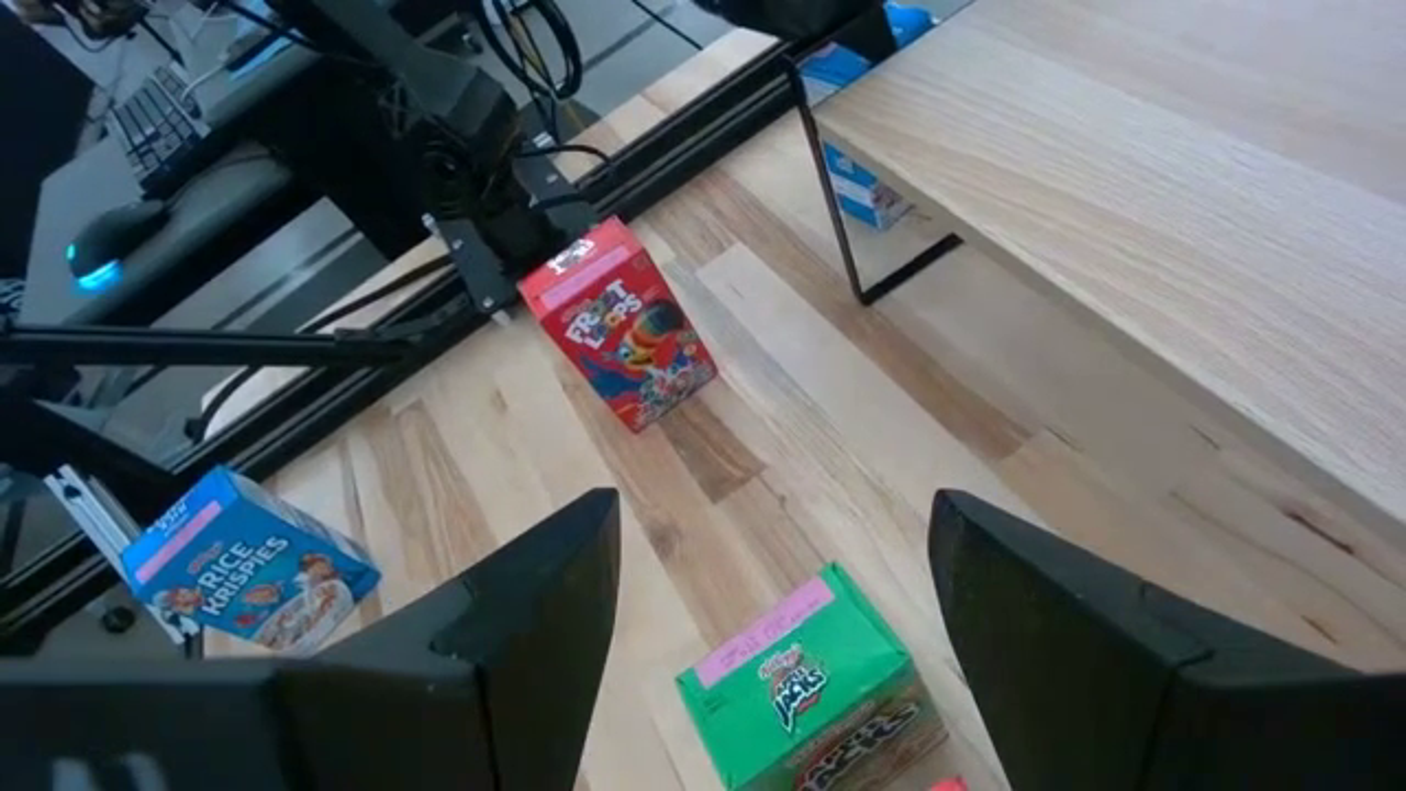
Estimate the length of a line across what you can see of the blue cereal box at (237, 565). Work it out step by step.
Actual size ≈ 12.6 cm
Endpoints: (158, 519), (337, 623)
Size in the image = √((337 − 158)² + (623 − 519)²) = 207 px
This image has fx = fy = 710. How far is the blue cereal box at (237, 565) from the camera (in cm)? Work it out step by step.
Distance = focal length × actual size ÷ size in the image = 710 × 12.6 ÷ 207 = 43.2 cm
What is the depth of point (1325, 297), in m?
0.214
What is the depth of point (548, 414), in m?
0.526
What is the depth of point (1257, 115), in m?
0.260
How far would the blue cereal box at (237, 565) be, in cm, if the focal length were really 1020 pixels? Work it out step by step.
Distance = focal length × actual size ÷ size in the image = 1020 × 12.6 ÷ 207 = 62.1 cm
